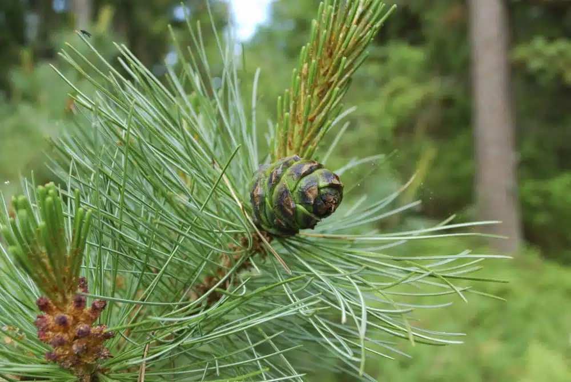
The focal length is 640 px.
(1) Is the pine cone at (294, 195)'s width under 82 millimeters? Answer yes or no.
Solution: yes
